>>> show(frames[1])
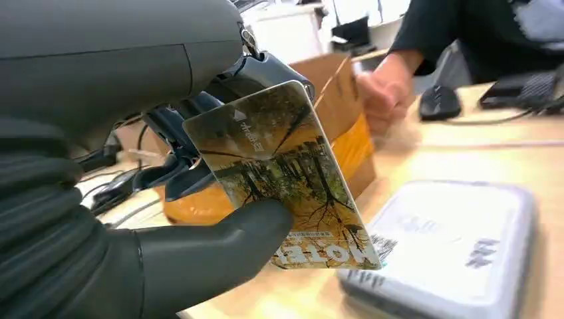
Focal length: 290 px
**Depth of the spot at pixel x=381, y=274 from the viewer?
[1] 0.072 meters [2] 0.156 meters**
[2] 0.156 meters

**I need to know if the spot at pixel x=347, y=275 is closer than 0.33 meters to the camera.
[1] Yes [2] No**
[1] Yes

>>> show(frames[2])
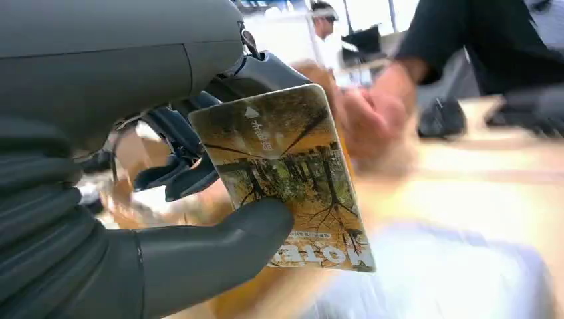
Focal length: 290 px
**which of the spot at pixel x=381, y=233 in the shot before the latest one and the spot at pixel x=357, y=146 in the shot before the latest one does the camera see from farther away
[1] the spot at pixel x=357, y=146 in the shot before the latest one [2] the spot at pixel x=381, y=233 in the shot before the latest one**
[1] the spot at pixel x=357, y=146 in the shot before the latest one

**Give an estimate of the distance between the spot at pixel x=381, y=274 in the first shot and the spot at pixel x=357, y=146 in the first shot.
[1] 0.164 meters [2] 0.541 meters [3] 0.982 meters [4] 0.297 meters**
[1] 0.164 meters

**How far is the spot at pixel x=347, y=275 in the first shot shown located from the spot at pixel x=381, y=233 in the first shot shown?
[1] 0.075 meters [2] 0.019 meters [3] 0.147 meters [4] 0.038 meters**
[4] 0.038 meters

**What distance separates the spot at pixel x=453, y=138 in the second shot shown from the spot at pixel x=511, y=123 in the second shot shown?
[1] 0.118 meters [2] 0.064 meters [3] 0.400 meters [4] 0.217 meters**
[2] 0.064 meters

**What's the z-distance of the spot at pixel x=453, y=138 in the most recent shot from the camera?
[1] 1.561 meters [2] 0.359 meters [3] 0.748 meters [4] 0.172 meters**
[2] 0.359 meters

